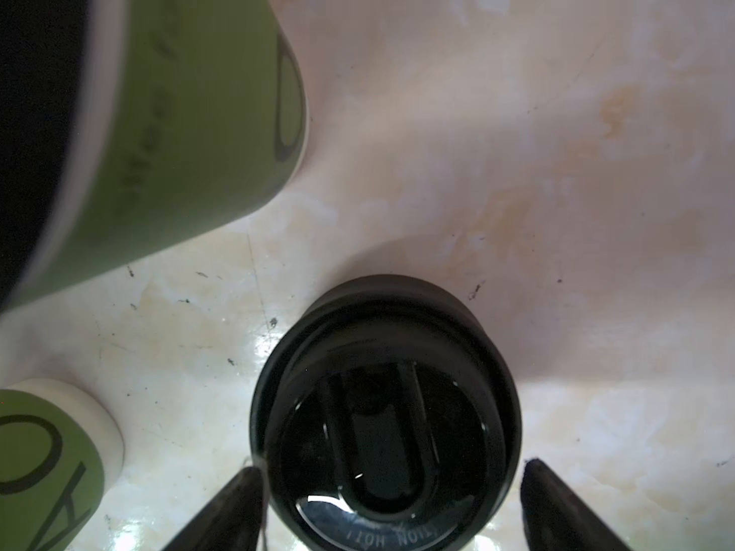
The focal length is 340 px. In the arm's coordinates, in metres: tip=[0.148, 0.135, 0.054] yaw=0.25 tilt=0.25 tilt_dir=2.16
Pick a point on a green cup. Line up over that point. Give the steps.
Green cup: at (22, 447)
Where the gripper would land: (389, 467)
Gap right in the picture ≈ -0.131 m
Gap up in the picture ≈ -0.009 m, ignoring height (the point only appears above the landing spot because of the viewpoint)
Picture right, in the arm's axes = (cos(yaw), sin(yaw)) = (cos(0.25), sin(0.25)) = (0.969, 0.247)
Picture up, in the arm's axes = (-sin(yaw), cos(yaw)) = (-0.247, 0.969)
Move = gap right × picture right + gap up × picture up = -0.131 × (0.969, 0.247) + (-0.009) × (-0.247, 0.969) = (-0.125, -0.041) m
Target = tip + move = (0.148, 0.135) + (-0.125, -0.041) = (0.023, 0.094) m
Length of the move = √((-0.125)² + (-0.041)²) = 0.132 m
Lined up to begin with (within 0.02 m)? 0.132 ≥ 0.02, so no
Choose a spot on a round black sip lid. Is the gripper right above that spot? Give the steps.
Round black sip lid: at (387, 407)
Where the gripper would land: (389, 467)
Gap right in the picture ≈ -0.001 m
Gap up in the picture ≈ 0.017 m
Picture right, in the arm's axes = (cos(yaw), sin(yaw)) = (cos(0.25), sin(0.25)) = (0.969, 0.247)
Picture up, in the arm's axes = (-sin(yaw), cos(yaw)) = (-0.247, 0.969)
Move = gap right × picture right + gap up × picture up = -0.001 × (0.969, 0.247) + 0.017 × (-0.247, 0.969) = (-0.005, 0.016) m
Target = tip + move = (0.148, 0.135) + (-0.005, 0.016) = (0.143, 0.151) m
Length of the move = √((-0.005)² + 0.016²) = 0.017 m
Lined up (within 0.02 m)? 0.017 < 0.02, so yes
